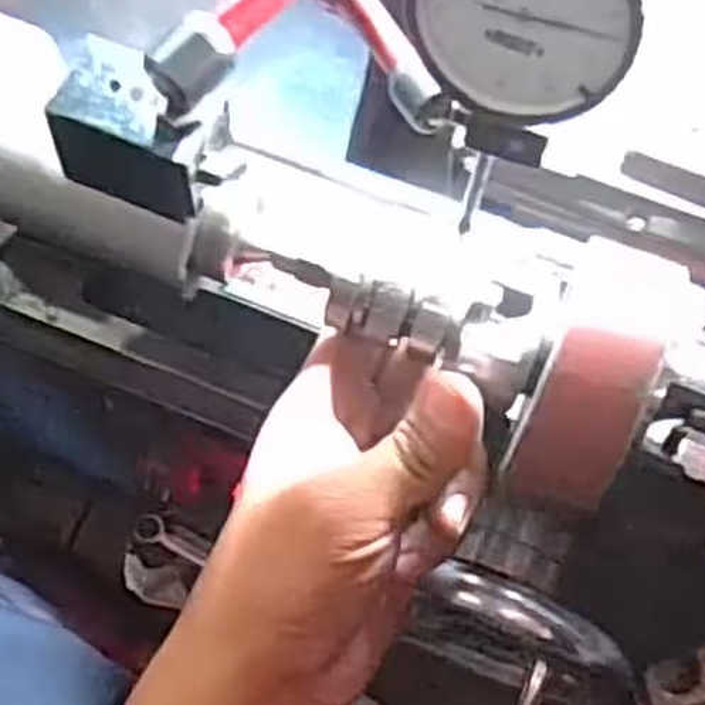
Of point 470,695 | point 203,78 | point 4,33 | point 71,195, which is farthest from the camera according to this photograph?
point 470,695

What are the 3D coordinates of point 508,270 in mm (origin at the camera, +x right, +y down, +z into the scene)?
(54, -29, 367)

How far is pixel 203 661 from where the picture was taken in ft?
1.01

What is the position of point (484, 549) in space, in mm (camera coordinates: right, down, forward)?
(58, 86, 458)

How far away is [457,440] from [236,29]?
13.2 centimetres

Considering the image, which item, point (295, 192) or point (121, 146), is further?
point (295, 192)

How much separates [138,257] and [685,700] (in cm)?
63.4

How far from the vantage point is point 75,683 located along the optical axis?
1.263 feet

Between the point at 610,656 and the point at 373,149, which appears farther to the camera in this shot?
the point at 373,149

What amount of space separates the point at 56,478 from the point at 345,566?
0.68m

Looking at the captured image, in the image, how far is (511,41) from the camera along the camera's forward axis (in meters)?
0.26

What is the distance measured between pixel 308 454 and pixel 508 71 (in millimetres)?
142

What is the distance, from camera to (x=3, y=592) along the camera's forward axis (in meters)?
0.46

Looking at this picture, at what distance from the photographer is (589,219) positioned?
19.47 inches

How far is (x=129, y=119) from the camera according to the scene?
30.3cm

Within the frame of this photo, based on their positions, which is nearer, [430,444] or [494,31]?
[494,31]

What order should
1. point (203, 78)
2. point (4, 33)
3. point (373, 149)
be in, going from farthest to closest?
point (373, 149) > point (4, 33) > point (203, 78)

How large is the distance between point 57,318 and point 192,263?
0.21m

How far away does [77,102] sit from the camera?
302 millimetres

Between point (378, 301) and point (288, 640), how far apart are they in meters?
0.11

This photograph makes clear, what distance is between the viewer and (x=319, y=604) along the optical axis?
1.016ft

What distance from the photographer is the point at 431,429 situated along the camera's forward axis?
0.31 m

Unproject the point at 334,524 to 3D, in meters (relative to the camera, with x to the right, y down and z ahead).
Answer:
(-0.005, 0.050, 0.304)
